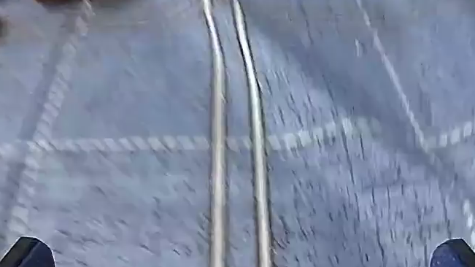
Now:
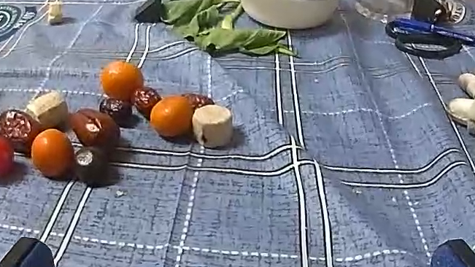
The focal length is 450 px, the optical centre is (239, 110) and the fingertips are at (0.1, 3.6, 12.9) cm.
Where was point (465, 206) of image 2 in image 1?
[467, 54]
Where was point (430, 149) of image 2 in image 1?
out of view
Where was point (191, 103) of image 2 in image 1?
out of view
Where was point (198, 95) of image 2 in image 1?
out of view
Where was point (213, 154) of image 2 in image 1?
[101, 12]
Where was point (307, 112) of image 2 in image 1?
out of view
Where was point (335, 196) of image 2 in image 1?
[266, 48]
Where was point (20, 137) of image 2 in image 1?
out of view
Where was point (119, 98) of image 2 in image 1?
out of view
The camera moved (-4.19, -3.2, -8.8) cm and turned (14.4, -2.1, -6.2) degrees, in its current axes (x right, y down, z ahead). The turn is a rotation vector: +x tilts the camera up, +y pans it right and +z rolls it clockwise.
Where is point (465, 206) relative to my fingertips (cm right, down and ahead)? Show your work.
Match in image 1: (467, 54)
Lens distortion: too large to triangulate
Estimated depth ≈ 25.5 cm
Right of the camera ≈ 14.4 cm
Down from the camera ≈ 6.1 cm
From the fingertips = (right, down, depth) − fingertips = (14.4, 6.1, 25.5) − (0.1, 3.6, 12.9) = (14.3, 2.5, 12.6) cm
Between the fingers? no
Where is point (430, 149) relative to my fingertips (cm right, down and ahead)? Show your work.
Match in image 1: out of view, so can't triangulate
Estimated depth ≈ 31.6 cm
Right of the camera ≈ 14.4 cm
Down from the camera ≈ 2.9 cm
From the fingertips = (right, down, depth) − fingertips = (14.4, 2.9, 31.6) − (0.1, 3.6, 12.9) = (14.3, -0.7, 18.7) cm
Between the fingers? no
